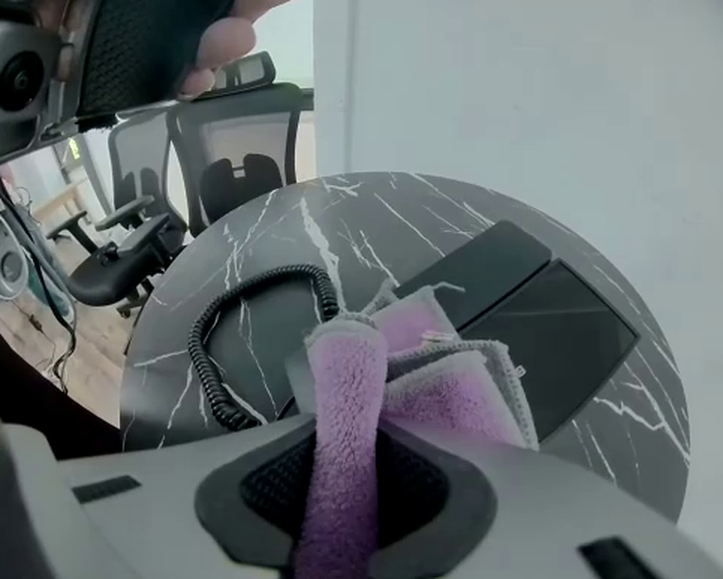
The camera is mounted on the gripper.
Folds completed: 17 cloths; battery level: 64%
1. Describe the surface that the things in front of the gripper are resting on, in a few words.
A round, dark marble-patterned tabletop.
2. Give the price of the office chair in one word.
Unknown.
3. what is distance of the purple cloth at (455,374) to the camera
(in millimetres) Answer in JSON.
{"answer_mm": 105}
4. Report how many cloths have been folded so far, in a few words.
17 cloths.
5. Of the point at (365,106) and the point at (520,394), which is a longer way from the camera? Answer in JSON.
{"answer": "point at (365,106)"}
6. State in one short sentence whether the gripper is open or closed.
The gripper looks closed on a fuzzy piece of cloth.
